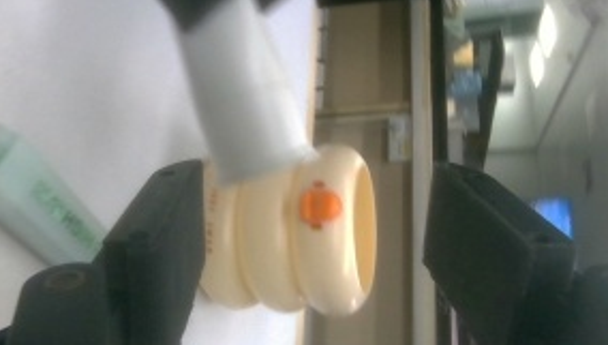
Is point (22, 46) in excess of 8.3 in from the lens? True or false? False.
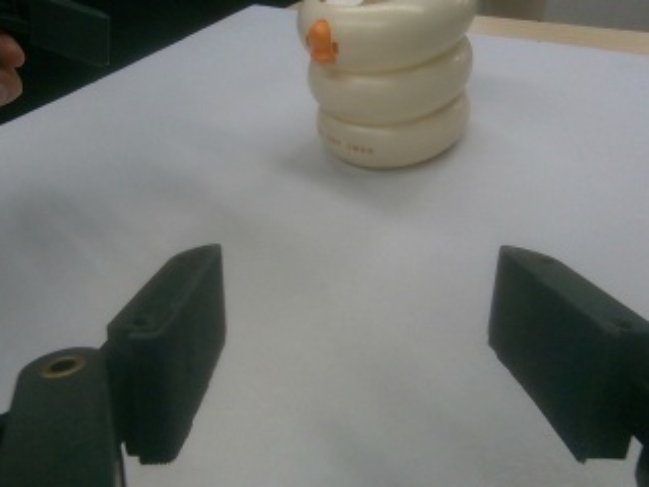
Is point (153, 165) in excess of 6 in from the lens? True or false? True.
